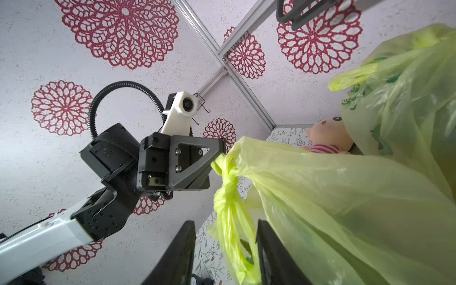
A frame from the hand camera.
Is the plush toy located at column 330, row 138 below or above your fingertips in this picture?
above
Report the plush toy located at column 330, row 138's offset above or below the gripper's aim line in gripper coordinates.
down 9.2 cm
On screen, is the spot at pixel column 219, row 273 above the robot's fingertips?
no
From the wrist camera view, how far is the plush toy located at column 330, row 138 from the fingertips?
41.6 cm
